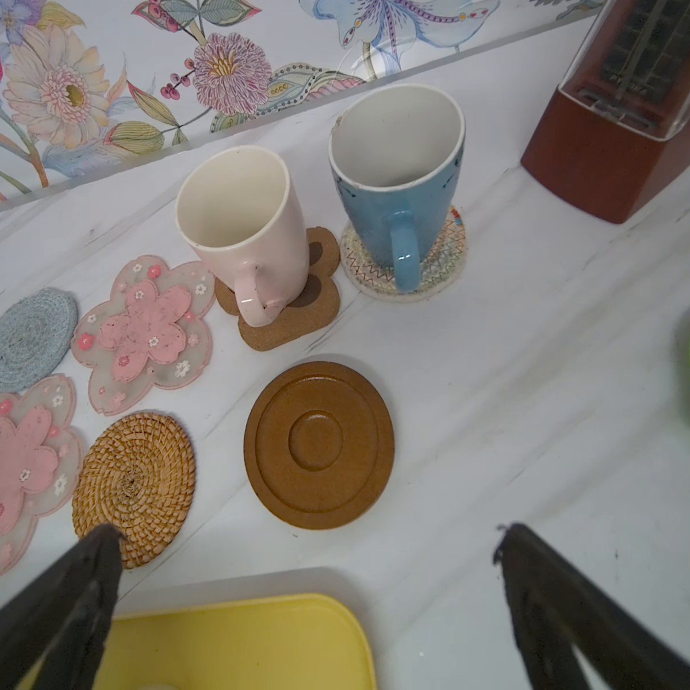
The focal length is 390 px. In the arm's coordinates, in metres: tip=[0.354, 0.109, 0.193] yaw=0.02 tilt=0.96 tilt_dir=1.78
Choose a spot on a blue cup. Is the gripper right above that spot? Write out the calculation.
Blue cup: pixel (398, 135)
Where the gripper would land: (374, 538)
Offset right in the image ≈ 0.046 m
Offset up in the image ≈ 0.233 m
Image right, in the arm's axes = (cos(yaw), sin(yaw)) = (cos(0.02), sin(0.02)) = (1.000, 0.020)
Image up, in the arm's axes = (-sin(yaw), cos(yaw)) = (-0.020, 1.000)
Move = offset right · image right + offset up · image up = 0.046 · (1.000, 0.020) + 0.233 · (-0.020, 1.000) = (0.041, 0.234) m
New position = tip + move = (0.354, 0.109) + (0.041, 0.234) = (0.395, 0.343) m
Length of the move = √(0.041² + 0.234²) = 0.238 m
Lined up (within 0.02 m)? 0.238 ≥ 0.02, so no
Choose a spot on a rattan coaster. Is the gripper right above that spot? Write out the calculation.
Rattan coaster: pixel (134, 492)
Where the gripper would land: (374, 538)
Offset right in the image ≈ -0.183 m
Offset up in the image ≈ 0.032 m
Image right, in the arm's axes = (cos(yaw), sin(yaw)) = (cos(0.02), sin(0.02)) = (1.000, 0.020)
Image up, in the arm's axes = (-sin(yaw), cos(yaw)) = (-0.020, 1.000)
Move = offset right · image right + offset up · image up = -0.183 · (1.000, 0.020) + 0.032 · (-0.020, 1.000) = (-0.184, 0.028) m
New position = tip + move = (0.354, 0.109) + (-0.184, 0.028) = (0.170, 0.137) m
Length of the move = √((-0.184)² + 0.028²) = 0.186 m
Lined up (within 0.02 m)? 0.186 ≥ 0.02, so no
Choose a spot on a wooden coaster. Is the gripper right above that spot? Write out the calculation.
Wooden coaster: pixel (318, 434)
Where the gripper would land: (374, 538)
Offset right in the image ≈ -0.035 m
Offset up in the image ≈ 0.063 m
Image right, in the arm's axes = (cos(yaw), sin(yaw)) = (cos(0.02), sin(0.02)) = (1.000, 0.020)
Image up, in the arm's axes = (-sin(yaw), cos(yaw)) = (-0.020, 1.000)
Move = offset right · image right + offset up · image up = -0.035 · (1.000, 0.020) + 0.063 · (-0.020, 1.000) = (-0.036, 0.062) m
New position = tip + move = (0.354, 0.109) + (-0.036, 0.062) = (0.318, 0.171) m
Length of the move = √((-0.036)² + 0.062²) = 0.072 m
Lined up (within 0.02 m)? 0.072 ≥ 0.02, so no
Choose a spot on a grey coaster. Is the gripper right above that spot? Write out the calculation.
Grey coaster: pixel (27, 346)
Where the gripper would land: (374, 538)
Offset right in the image ≈ -0.334 m
Offset up in the image ≈ 0.165 m
Image right, in the arm's axes = (cos(yaw), sin(yaw)) = (cos(0.02), sin(0.02)) = (1.000, 0.020)
Image up, in the arm's axes = (-sin(yaw), cos(yaw)) = (-0.020, 1.000)
Move = offset right · image right + offset up · image up = -0.334 · (1.000, 0.020) + 0.165 · (-0.020, 1.000) = (-0.337, 0.158) m
New position = tip + move = (0.354, 0.109) + (-0.337, 0.158) = (0.017, 0.267) m
Length of the move = √((-0.337)² + 0.158²) = 0.372 m
Lined up (within 0.02 m)? 0.372 ≥ 0.02, so no
